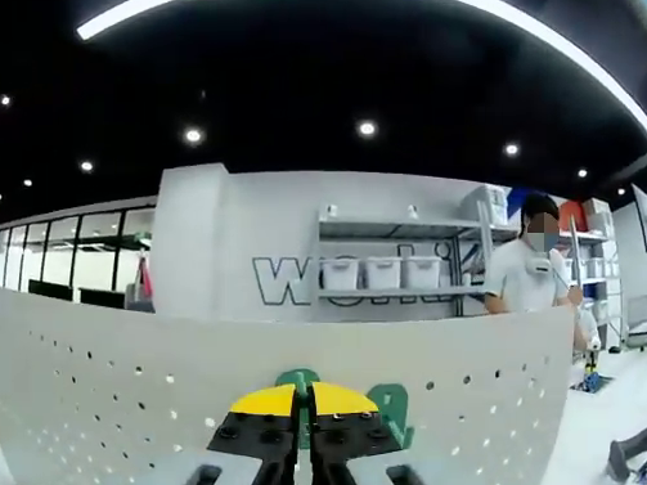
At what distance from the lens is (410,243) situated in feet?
9.023

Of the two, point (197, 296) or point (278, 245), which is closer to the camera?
point (197, 296)

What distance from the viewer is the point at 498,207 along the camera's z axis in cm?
234.2

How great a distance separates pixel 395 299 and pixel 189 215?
7.140 feet

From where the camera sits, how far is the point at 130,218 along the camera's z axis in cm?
319.2

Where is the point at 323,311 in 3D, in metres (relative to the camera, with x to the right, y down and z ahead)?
(0.004, 0.636, 2.439)

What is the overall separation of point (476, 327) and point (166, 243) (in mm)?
2776

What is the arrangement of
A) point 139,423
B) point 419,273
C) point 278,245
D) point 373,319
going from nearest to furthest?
point 139,423 < point 419,273 < point 373,319 < point 278,245

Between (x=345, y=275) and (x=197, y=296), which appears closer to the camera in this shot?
(x=345, y=275)

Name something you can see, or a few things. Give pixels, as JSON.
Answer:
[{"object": "person", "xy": [531, 287]}, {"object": "plate", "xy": [81, 377]}]

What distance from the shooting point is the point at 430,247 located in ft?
9.062

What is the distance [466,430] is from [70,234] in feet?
17.378

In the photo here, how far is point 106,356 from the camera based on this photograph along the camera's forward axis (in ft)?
0.431

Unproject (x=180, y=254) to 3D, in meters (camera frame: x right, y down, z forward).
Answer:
(-1.368, 0.099, 2.360)

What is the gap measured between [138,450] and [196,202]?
8.891 ft

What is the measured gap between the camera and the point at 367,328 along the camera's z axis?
0.142m

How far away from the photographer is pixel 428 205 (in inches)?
114.23

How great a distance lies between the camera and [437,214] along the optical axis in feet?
9.437
